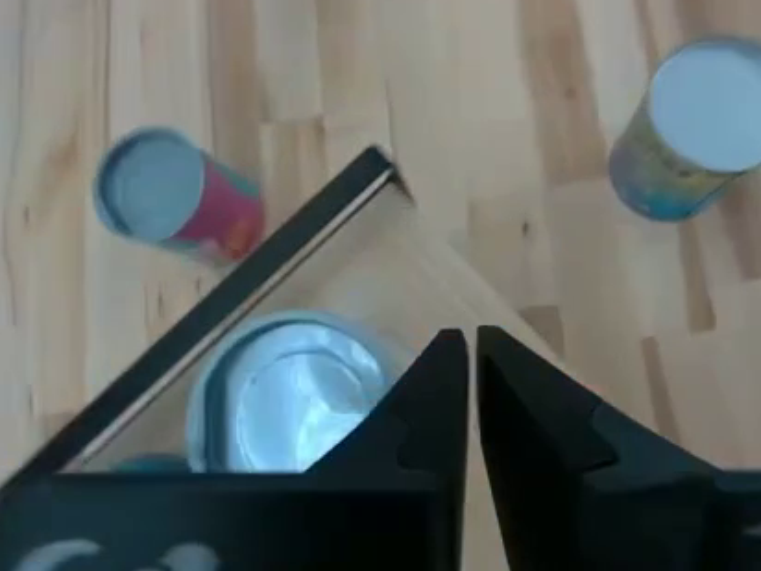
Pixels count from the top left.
1. how far to the can at column 715, row 117 from gripper tips in each direction
a) left: 12.9 centimeters, up: 1.9 centimeters and forward: 18.3 centimeters
b) right: 12.9 centimeters, up: 1.9 centimeters and forward: 18.3 centimeters
b
2. how far to the dark edge bar at column 372, row 163 from gripper tips in each direction
a) left: 2.4 centimeters, up: 1.4 centimeters and forward: 10.4 centimeters
b) right: 2.4 centimeters, up: 1.4 centimeters and forward: 10.4 centimeters
a
